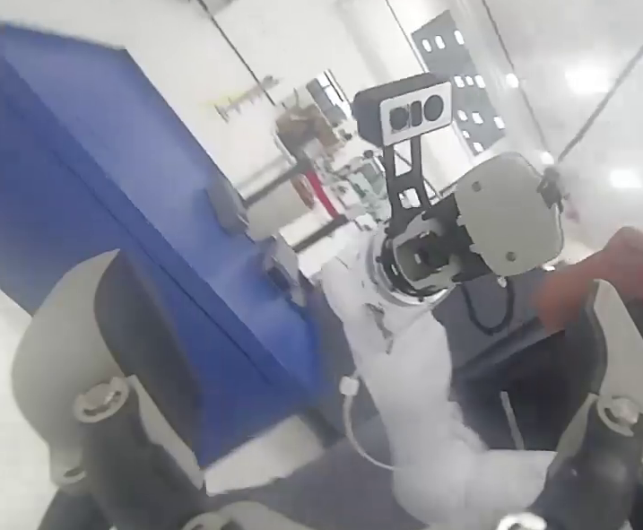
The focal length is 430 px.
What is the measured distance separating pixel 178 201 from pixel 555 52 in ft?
22.808

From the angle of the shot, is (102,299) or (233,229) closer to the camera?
(102,299)

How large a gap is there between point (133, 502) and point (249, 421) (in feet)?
2.136

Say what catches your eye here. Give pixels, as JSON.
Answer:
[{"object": "tie", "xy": [632, 58]}]

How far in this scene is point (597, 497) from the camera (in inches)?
2.44

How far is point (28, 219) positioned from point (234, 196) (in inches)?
14.75

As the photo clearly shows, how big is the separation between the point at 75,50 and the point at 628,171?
6.984m

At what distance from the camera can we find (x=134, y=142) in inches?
26.29

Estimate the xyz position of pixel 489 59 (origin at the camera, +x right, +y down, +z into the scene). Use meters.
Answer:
(2.831, -3.501, 6.928)

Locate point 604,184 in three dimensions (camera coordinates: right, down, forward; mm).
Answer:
(4424, -1270, 6166)

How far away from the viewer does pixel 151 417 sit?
0.081 meters

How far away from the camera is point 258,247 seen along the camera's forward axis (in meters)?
0.912

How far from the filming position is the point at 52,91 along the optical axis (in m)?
0.532

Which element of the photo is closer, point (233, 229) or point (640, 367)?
point (640, 367)

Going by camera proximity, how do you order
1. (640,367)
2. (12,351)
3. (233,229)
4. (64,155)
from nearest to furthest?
1. (640,367)
2. (12,351)
3. (64,155)
4. (233,229)

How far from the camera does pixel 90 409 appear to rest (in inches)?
3.08

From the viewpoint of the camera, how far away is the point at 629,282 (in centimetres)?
63.5

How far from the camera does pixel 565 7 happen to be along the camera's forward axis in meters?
5.227
